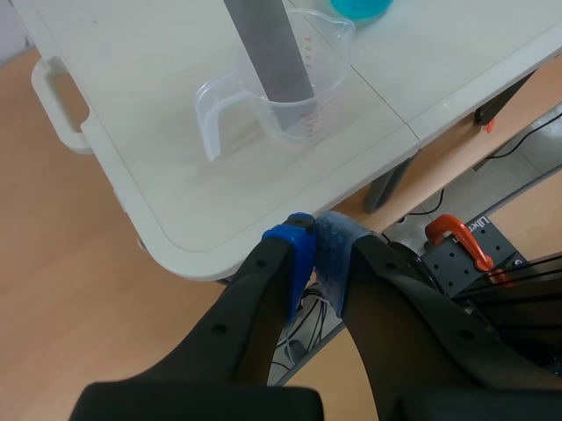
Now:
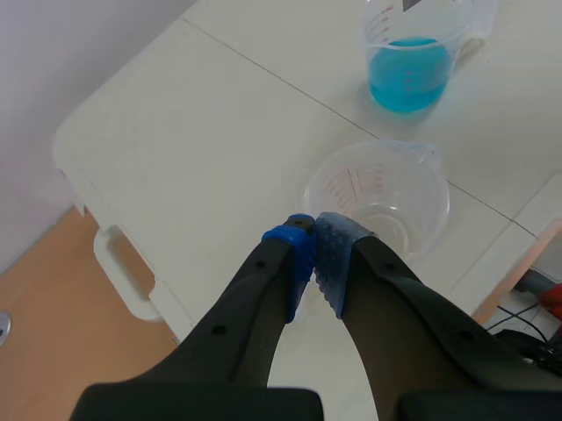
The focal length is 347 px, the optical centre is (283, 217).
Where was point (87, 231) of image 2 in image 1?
[27, 85]
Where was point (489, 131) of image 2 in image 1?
[414, 50]
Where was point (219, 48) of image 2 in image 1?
out of view
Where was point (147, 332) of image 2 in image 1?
[77, 193]
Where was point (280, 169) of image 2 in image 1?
[228, 42]
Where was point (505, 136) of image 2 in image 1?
[424, 57]
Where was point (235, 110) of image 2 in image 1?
out of view
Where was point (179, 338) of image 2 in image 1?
[103, 164]
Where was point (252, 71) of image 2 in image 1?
out of view
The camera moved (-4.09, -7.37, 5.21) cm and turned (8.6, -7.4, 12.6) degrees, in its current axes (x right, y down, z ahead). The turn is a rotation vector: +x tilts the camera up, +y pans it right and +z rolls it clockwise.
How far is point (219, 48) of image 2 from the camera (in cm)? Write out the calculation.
Match in image 1: out of view, so can't triangulate
Depth by eye ≈ 45.7 cm
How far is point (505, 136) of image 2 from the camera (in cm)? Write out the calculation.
Match in image 1: (424, 57)
Lens distortion: small
Without the rotation = (424, 57) rotated by (-8.6, 7.4, -12.6) degrees = (435, 79)
Parallax in x = 435 - 505 = -70 px
Pixels from centre = 435 - 283 = 152 px
Depth = (focal length · move right - pixels from centre · move ahead) / parallax = (347 · (-4.09) - 152 · 5.21) / (-70) = (-1419.23 - 791.92) / (-70) = -2211.15 / (-70) = 31.6 cm
